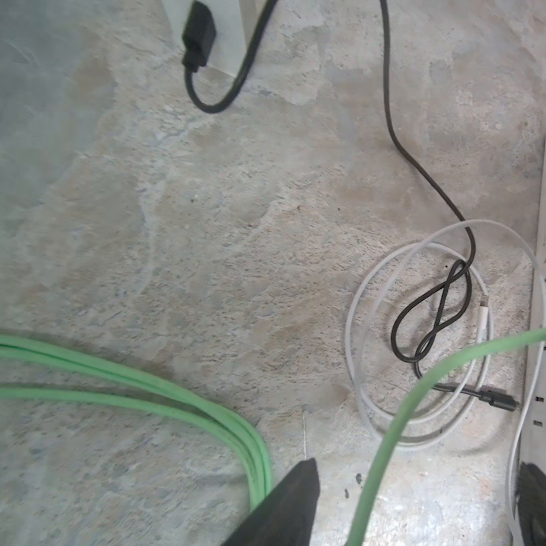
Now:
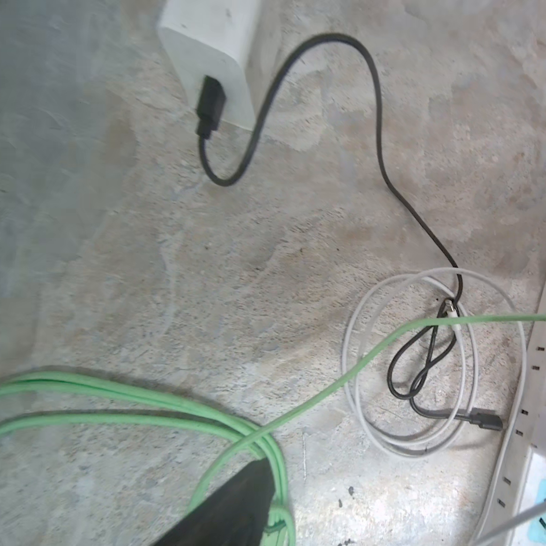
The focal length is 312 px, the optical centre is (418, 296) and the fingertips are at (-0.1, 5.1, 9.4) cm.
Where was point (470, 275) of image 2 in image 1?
[480, 242]
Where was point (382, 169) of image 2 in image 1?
[388, 123]
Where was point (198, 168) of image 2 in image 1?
[184, 114]
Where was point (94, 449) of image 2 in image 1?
[50, 429]
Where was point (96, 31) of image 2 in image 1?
out of view
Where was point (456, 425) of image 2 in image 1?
[466, 400]
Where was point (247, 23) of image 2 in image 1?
out of view
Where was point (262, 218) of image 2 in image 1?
[255, 172]
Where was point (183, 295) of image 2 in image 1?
[165, 251]
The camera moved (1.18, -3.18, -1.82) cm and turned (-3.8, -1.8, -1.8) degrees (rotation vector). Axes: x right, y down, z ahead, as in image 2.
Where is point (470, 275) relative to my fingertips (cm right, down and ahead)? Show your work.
Same point in image 1: (480, 242)
Lens distortion: small
Corrected for the turn = (480, 242) rotated by (3.8, 1.8, 1.8) degrees = (493, 222)
Parallax in y = 222 − 275 = -53 px
Pixels from centre = 222 − 296 = -74 px
Depth = (focal length × move down − pixels from centre × move ahead) / parallax = (312 × (-3.18) − (-74) × (-1.82)) / (-53) = (-992.16 − 134.68) / (-53) = -1126.84 / (-53) = 21.3 cm
Right of the camera = (x − centre x) × depth / focal length = (470 − 418) × 21.3 / 312 = 3.6 cm
Down from the camera = (y − centre y) × depth / focal length = (275 − 296) × 21.3 / 312 = -1.4 cm
From the fingertips = (right, down, depth) − fingertips = (3.6, -1.4, 21.3) − (-0.1, 5.1, 9.4) = (3.7, -6.5, 11.9) cm
If I closed now, would that point be between the fingertips? no
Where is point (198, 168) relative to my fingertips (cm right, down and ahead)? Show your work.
Same point in image 1: (184, 114)
Lens distortion: small
Corrected for the turn = (184, 114) rotated by (3.8, 1.8, 1.8) degrees = (196, 82)
Parallax in y = 82 − 168 = -86 px
Pixels from centre = 82 − 296 = -214 px
Depth = (focal length × move down − pixels from centre × move ahead) / parallax = (312 × (-3.18) − (-214) × (-1.82)) / (-86) = (-992.16 − 389.48) / (-86) = -1381.64 / (-86) = 16.1 cm
Right of the camera ≈ -11.3 cm
Down from the camera ≈ -6.2 cm
From the fingertips = (right, down, depth) − fingertips = (-11.3, -6.2, 16.1) − (-0.1, 5.1, 9.4) = (-11.2, -11.3, 6.7) cm
If I closed now, would that point be between the fingertips? no
